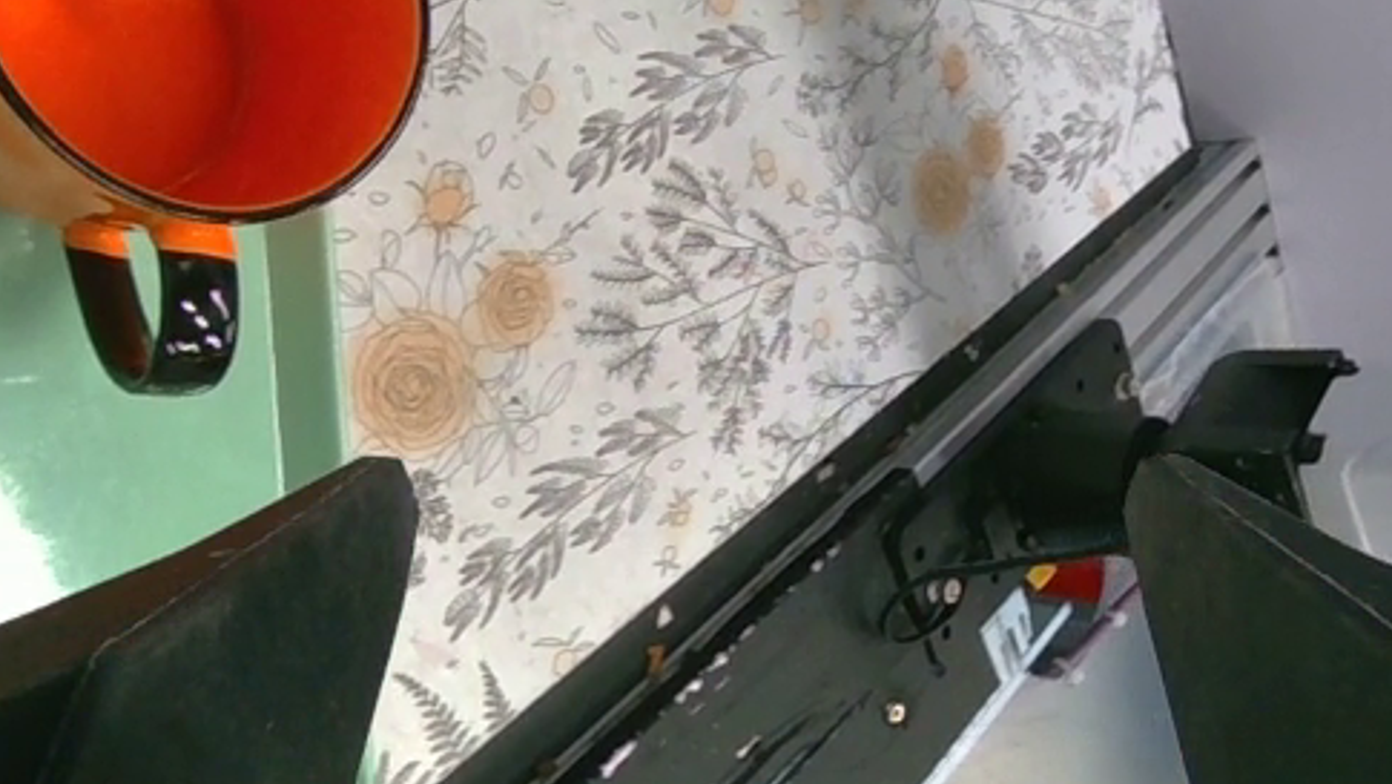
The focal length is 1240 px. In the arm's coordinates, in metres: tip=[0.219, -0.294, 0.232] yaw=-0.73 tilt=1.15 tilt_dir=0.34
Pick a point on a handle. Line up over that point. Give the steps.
Handle: pixel (167, 357)
Going straight down, the gripper lands at: (127, 419)
Gap right in the picture: about -0.018 m (as if seen from straight overhead; perspective puts the point's pixel right of the landing spot)
Gap up in the picture: about 0.014 m
Picture right, in the arm's axes = (cos(yaw), sin(yaw)) = (cos(-0.73), sin(-0.73)) = (0.745, -0.667)
Picture up, in the arm's axes = (-sin(yaw), cos(yaw)) = (0.667, 0.745)
Move = gap right * picture right + gap up * picture up = -0.018 * (0.745, -0.667) + 0.014 * (0.667, 0.745) = (-0.004, 0.022) m
New position = tip + move = (0.219, -0.294) + (-0.004, 0.022) = (0.215, -0.272) m
Length of the move = sqrt((-0.004)^2 + 0.022^2) = 0.022 m
Already lined up (within 0.02 m)? 0.022 >= 0.02, so no
